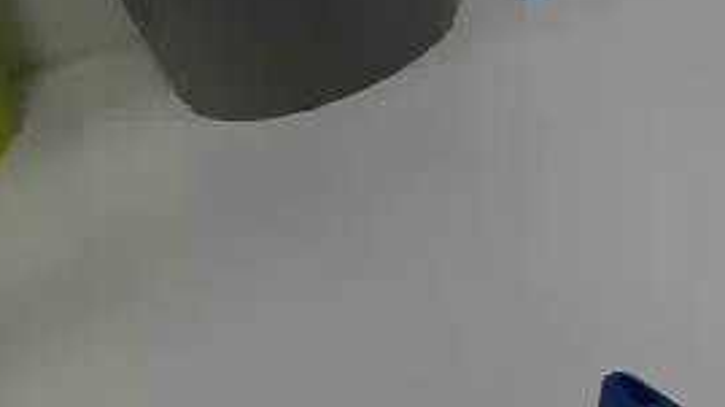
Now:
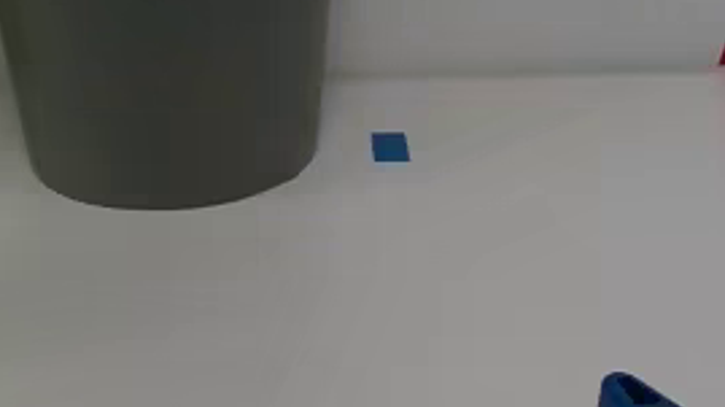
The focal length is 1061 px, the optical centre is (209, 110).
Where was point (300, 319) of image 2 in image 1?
[476, 178]
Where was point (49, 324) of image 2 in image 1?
[229, 246]
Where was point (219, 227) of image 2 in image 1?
[376, 109]
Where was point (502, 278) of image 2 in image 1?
[682, 81]
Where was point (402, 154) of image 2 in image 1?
out of view
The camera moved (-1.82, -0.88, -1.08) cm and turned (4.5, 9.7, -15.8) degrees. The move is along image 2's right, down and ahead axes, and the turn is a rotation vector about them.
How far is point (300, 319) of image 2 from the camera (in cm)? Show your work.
In image 1: (476, 178)
Lens distortion: small
Without the rotation = (476, 178) rotated by (-4.5, -9.7, 15.8) degrees = (256, 304)
Disparity in x = 256 - 300 = -44 px
Pixels from centre = 256 - 209 = 47 px
Depth = (focal length * move right - pixels from centre * move ahead) / disparity = (1061 * (-1.82) - 47 * (-1.08)) / (-44) = (-1931.02 - (-50.76)) / (-44) = -1880.26 / (-44) = 42.7 cm
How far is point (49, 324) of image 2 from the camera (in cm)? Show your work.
In image 1: (229, 246)
Lens distortion: small
Without the rotation = (229, 246) rotated by (-4.5, -9.7, 15.8) degrees = (-1, 309)
Disparity in x = -1 - 49 = -50 px
Pixels from centre = -1 - 209 = -210 px
Depth = (focal length * move right - pixels from centre * move ahead) / disparity = (1061 * (-1.82) - (-210) * (-1.08)) / (-50) = (-1931.02 - 226.8) / (-50) = -2157.82 / (-50) = 43.2 cm
